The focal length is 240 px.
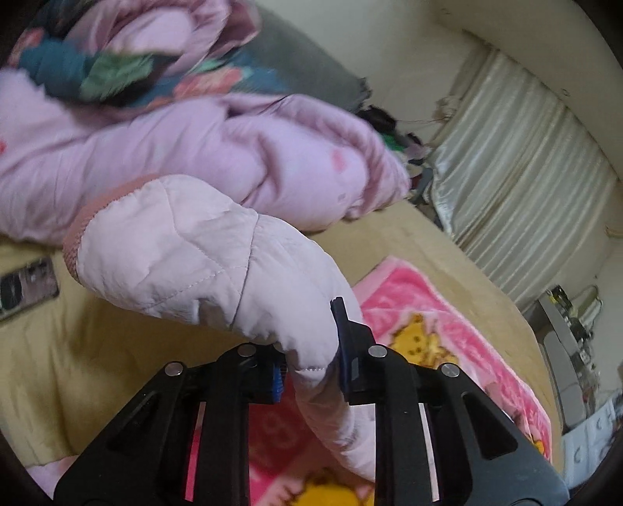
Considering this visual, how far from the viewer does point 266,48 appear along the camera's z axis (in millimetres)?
733

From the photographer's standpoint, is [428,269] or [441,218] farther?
[441,218]

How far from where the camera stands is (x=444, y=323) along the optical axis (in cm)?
51.7

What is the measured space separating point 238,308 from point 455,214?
2601 mm

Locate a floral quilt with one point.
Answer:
(117, 70)

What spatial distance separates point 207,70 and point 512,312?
1763 mm

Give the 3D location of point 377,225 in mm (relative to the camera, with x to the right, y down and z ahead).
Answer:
(250, -83, 878)

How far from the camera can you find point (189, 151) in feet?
0.85

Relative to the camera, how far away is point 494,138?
67.92 inches

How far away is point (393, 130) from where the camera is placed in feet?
4.91

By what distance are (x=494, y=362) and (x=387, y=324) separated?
0.47 meters

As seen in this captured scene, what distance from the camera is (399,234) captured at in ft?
3.05

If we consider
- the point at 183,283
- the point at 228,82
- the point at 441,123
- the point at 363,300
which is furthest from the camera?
the point at 441,123

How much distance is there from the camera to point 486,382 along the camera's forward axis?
42.6cm

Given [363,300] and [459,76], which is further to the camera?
[459,76]

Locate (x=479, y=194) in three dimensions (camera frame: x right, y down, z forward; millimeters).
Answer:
(1728, -544, 1968)

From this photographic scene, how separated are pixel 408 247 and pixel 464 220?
1762mm

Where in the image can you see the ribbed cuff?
[74, 241]

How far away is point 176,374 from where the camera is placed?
0.06 metres
